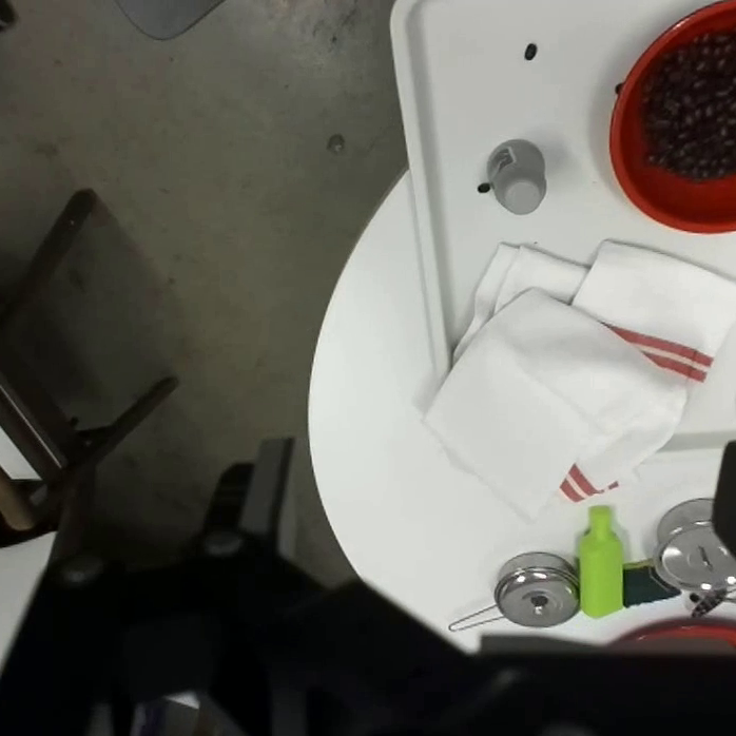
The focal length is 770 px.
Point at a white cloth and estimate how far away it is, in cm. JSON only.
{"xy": [588, 346], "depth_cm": 64.3}
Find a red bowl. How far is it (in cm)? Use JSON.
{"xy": [729, 204], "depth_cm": 58.8}
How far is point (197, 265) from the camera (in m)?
1.569
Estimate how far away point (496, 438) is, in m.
0.710
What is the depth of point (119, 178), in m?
1.474
